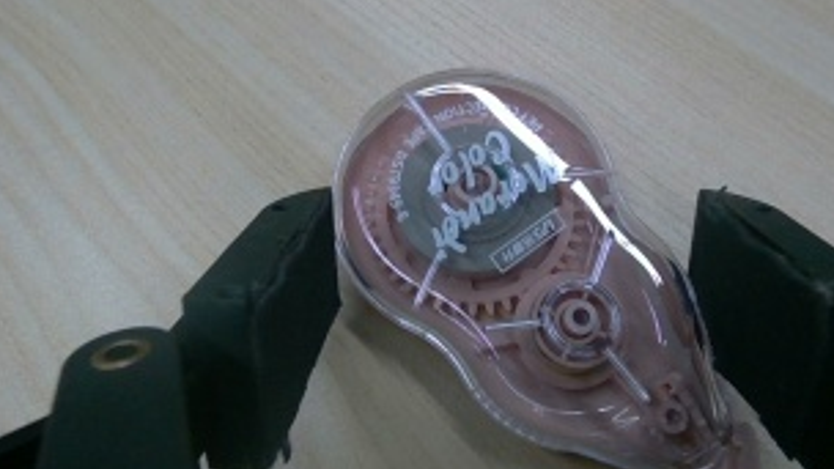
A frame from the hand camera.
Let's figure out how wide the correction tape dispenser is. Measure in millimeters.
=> Roughly 39mm
